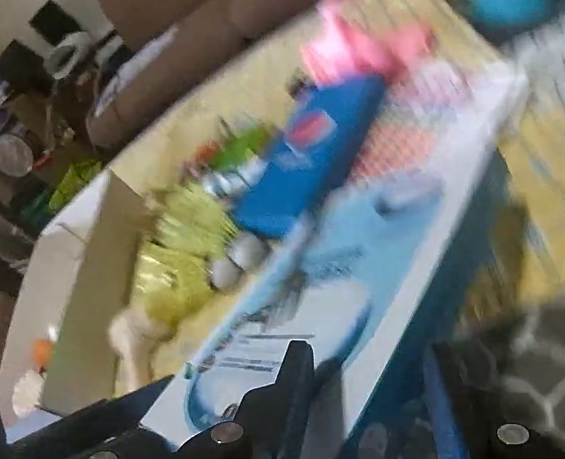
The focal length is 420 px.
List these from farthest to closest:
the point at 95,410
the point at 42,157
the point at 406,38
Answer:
the point at 42,157, the point at 406,38, the point at 95,410

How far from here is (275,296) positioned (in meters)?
0.199

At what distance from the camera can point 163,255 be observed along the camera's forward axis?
0.344m

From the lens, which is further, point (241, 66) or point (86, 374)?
point (241, 66)

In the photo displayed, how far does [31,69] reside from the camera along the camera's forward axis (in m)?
1.670

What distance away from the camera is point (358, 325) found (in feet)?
0.451

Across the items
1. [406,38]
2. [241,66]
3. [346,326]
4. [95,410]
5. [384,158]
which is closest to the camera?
[346,326]

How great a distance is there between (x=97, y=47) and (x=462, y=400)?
5.933ft

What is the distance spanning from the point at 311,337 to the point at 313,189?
0.160 metres

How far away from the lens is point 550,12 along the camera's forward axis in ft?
0.975

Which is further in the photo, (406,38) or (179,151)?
(179,151)

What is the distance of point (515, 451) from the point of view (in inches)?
2.40

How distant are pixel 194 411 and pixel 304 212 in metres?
0.164

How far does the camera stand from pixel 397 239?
0.166m

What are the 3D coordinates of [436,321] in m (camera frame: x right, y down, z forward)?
(0.050, 0.030, 0.131)

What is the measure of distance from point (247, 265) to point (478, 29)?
306mm

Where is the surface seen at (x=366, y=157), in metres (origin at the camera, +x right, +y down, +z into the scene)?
(0.065, -0.057, 0.325)

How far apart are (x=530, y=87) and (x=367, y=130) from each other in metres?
0.136

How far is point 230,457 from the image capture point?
2.84 inches

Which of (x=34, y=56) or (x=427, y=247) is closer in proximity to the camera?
(x=427, y=247)

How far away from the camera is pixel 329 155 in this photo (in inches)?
12.14

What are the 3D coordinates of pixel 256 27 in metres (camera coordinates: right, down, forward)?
(-0.088, -0.539, 1.046)

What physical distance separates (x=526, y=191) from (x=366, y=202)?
0.326 feet
